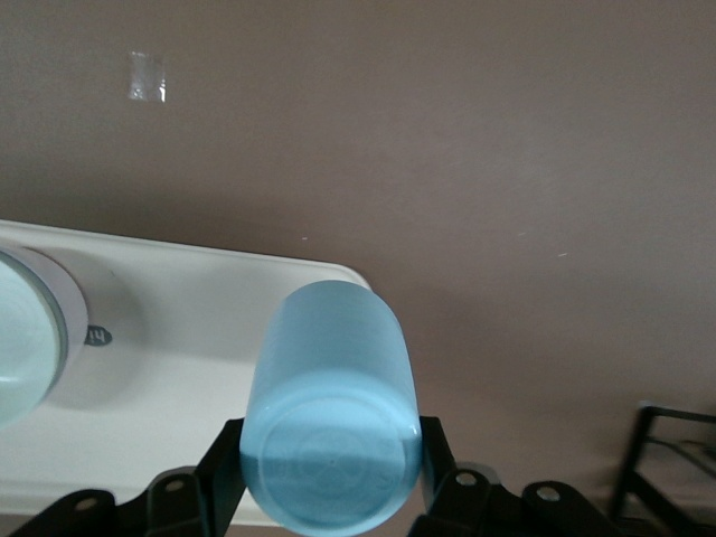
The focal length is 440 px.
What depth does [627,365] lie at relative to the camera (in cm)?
36.1

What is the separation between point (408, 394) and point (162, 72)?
0.268 m

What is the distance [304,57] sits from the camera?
0.290 meters

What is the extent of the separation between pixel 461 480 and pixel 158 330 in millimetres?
268

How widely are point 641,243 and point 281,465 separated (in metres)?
0.336

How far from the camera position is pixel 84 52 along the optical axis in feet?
0.907

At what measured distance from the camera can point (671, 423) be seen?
37.4cm

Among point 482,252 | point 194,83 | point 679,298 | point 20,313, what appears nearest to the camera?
point 20,313

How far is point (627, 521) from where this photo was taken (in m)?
0.383

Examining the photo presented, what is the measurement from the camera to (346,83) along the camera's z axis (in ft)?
0.970

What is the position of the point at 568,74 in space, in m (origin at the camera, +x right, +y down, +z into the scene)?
(0.149, -0.143, 0.309)

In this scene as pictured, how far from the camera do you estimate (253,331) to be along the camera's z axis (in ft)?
1.055

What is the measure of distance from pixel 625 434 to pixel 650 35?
31.9 cm

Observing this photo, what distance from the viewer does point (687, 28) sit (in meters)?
0.310

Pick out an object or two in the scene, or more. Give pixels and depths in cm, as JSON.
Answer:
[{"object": "blue cup", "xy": [332, 415], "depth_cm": 12.3}, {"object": "white bowl", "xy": [28, 337], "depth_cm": 25.3}]

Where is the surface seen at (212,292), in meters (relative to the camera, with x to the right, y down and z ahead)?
(-0.108, 0.014, 0.313)

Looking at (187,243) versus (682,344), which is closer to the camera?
(187,243)
